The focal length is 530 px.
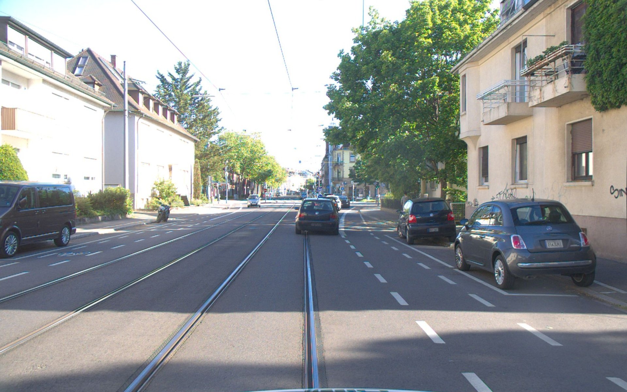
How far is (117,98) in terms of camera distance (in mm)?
42261

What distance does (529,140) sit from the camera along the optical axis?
1706 cm

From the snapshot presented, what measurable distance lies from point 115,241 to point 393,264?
11.0 meters

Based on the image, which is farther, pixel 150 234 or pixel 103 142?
pixel 103 142

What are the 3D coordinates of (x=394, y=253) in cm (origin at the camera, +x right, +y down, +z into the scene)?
(205, 157, 1419)

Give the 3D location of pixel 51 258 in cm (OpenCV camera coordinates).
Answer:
(-699, 163, 1378)

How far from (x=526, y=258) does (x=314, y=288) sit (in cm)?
347

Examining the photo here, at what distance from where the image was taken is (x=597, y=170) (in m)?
13.1

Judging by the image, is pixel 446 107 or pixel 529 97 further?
pixel 446 107

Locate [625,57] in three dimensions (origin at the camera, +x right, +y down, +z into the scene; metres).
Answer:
(6.39, -2.70, 10.99)

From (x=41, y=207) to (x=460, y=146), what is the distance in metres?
17.1

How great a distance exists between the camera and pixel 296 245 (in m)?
16.2

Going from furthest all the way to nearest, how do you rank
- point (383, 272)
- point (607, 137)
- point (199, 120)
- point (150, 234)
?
point (199, 120) > point (150, 234) > point (607, 137) > point (383, 272)

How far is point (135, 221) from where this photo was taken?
30.6m

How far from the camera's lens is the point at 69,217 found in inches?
675

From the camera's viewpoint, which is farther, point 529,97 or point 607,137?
point 529,97

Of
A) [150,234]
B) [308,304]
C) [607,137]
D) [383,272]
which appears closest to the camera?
[308,304]

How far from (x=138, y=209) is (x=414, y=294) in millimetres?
36685

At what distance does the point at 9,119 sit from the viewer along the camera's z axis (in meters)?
23.0

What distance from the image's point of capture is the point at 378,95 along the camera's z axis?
31391 millimetres

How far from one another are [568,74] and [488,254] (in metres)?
7.22

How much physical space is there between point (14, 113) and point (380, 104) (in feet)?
55.1

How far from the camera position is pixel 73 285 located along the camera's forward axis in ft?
29.7
